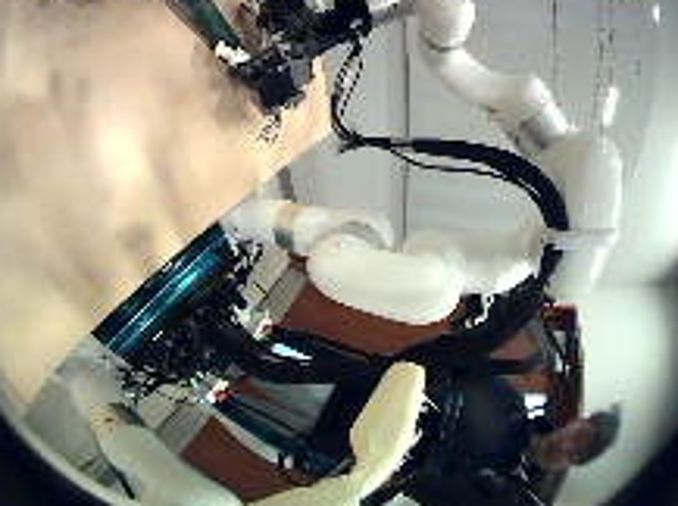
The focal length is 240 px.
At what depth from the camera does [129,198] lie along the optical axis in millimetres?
252

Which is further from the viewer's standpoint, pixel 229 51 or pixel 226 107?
pixel 226 107

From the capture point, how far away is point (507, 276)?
0.270 metres

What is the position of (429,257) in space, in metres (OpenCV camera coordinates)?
(0.101, 0.010, 0.267)

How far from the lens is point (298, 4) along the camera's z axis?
0.167 metres

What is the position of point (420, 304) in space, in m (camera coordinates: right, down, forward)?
(0.087, 0.060, 0.265)

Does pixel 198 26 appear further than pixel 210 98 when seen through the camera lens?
No

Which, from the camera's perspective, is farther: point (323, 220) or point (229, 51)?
point (323, 220)

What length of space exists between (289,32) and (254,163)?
0.252m

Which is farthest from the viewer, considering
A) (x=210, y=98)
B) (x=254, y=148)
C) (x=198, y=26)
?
(x=254, y=148)

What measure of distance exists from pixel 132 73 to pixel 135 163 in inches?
4.71

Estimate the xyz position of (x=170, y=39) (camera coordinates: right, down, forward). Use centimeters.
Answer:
(-24.3, -26.0, 18.6)

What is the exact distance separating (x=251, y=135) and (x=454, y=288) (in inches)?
15.68

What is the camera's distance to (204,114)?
0.951 ft

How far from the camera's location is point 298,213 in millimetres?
390

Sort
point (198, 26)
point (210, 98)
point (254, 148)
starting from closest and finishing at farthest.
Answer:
point (198, 26)
point (210, 98)
point (254, 148)

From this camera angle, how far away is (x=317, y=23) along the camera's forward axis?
0.196 meters

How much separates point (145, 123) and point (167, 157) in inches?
2.34

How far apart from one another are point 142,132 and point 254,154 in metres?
0.207

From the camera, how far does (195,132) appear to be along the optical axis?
29.4 centimetres

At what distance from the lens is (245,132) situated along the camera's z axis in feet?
1.192

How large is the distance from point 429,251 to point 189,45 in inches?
17.10

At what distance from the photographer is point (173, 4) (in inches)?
5.74
